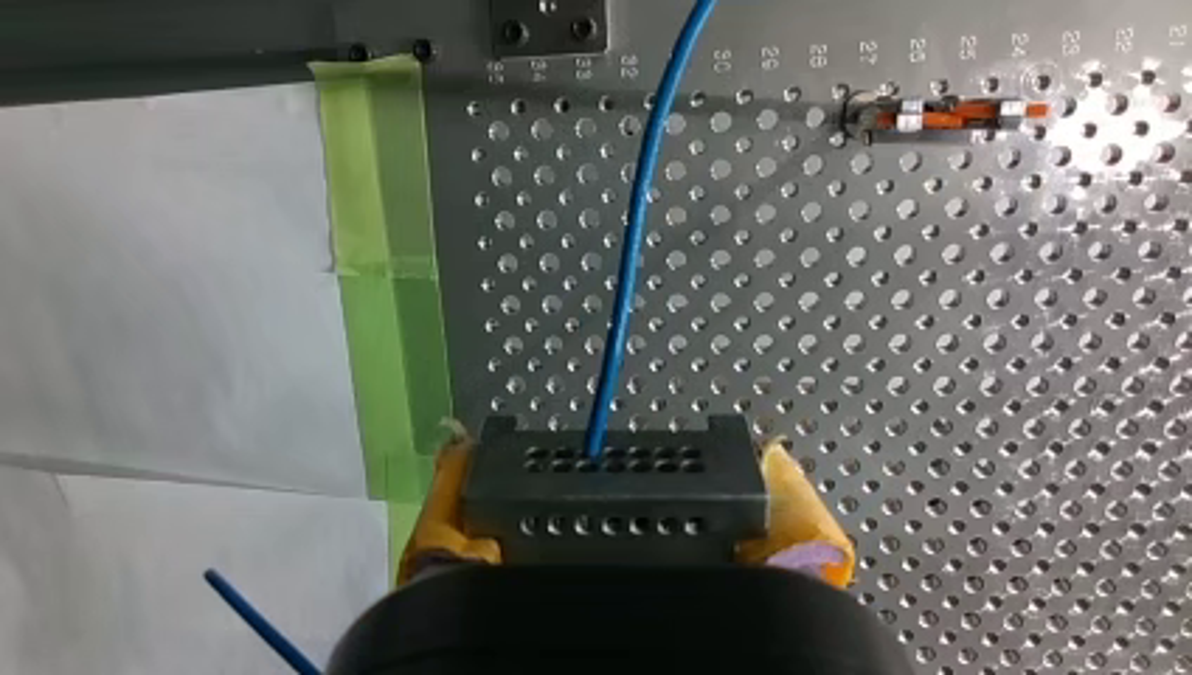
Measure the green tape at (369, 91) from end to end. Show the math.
Actual span ≈ 21.7 cm
Edges: (365, 62), (416, 504)
Span in the image = √((416 - 365)² + (504 - 62)²) = 445 px
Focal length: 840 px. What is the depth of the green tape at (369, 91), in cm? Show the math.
Depth = focal length × actual span / span in the image = 840 × 21.7 / 445 = 41.0 cm
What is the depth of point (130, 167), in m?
0.414
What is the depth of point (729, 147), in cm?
37.2
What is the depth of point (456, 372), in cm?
41.8
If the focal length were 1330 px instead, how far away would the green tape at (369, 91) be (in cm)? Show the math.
Depth = focal length × actual span / span in the image = 1330 × 21.7 / 445 = 64.9 cm
